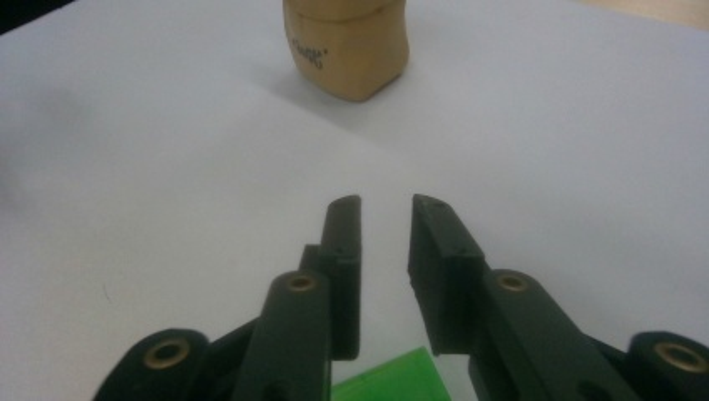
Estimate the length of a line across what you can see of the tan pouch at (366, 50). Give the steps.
Physical size ≈ 7.7 cm
Opposite edges: (291, 50), (407, 50)
Size in the image = 407 − 291 = 116 px
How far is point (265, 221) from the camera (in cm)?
20.1
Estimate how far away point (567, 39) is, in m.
0.26
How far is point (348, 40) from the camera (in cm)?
21.2
